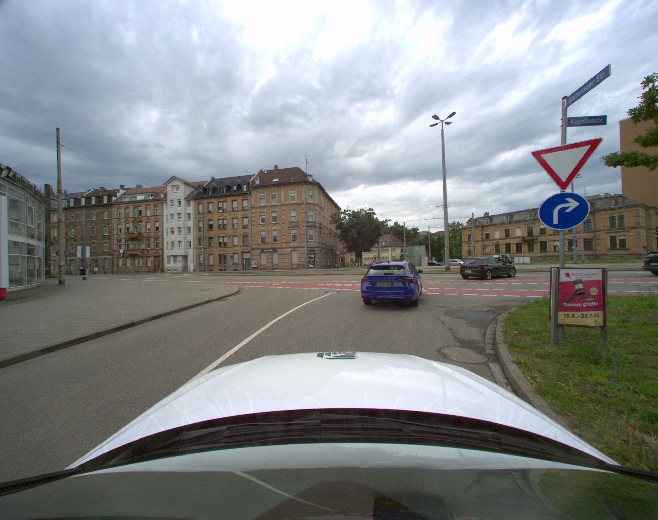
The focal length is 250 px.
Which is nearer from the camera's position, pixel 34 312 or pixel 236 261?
pixel 34 312

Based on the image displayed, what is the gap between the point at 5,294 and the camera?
11.0 meters

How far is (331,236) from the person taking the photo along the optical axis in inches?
2227

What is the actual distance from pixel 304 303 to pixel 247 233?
4017 centimetres

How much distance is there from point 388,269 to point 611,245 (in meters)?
70.2

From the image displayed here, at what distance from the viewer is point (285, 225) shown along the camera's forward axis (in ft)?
145

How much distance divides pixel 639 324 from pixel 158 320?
1104cm

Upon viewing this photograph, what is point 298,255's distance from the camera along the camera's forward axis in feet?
143

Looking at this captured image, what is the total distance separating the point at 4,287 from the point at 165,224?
4385 centimetres

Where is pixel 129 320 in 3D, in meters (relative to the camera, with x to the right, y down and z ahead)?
(-5.66, 1.70, 6.84)

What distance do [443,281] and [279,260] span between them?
3351 cm

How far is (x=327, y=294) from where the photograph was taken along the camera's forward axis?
1112 centimetres

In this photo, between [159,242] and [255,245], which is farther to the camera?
[159,242]

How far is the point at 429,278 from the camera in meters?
17.5

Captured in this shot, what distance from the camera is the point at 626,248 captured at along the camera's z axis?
49.4 meters

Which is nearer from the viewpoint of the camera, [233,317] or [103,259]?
[233,317]

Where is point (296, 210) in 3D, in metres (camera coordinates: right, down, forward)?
(-6.49, -8.47, 43.62)

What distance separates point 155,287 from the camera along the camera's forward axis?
1730 centimetres

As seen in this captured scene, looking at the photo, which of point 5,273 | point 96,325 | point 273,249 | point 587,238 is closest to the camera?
point 96,325

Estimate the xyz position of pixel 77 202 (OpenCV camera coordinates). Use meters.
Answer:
(-57.65, -12.35, 55.48)

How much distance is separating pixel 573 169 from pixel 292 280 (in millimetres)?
18317

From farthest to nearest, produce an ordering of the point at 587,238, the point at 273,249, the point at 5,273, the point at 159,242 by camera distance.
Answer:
the point at 587,238, the point at 159,242, the point at 273,249, the point at 5,273

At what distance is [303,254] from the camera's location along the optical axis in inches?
1703
